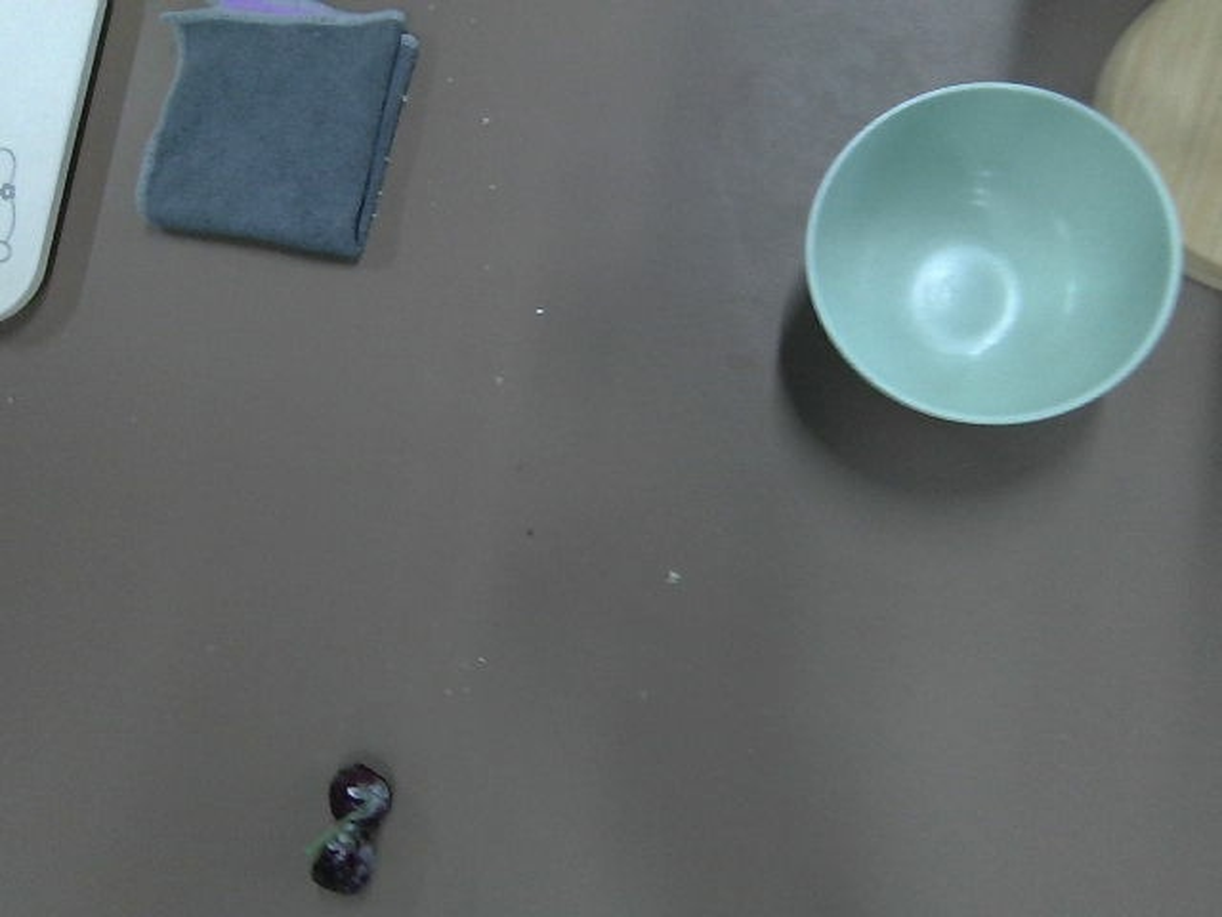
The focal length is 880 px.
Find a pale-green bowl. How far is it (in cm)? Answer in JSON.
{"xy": [995, 256], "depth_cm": 37.6}
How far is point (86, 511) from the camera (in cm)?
44.2
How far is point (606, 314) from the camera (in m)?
0.410
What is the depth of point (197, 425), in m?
0.438
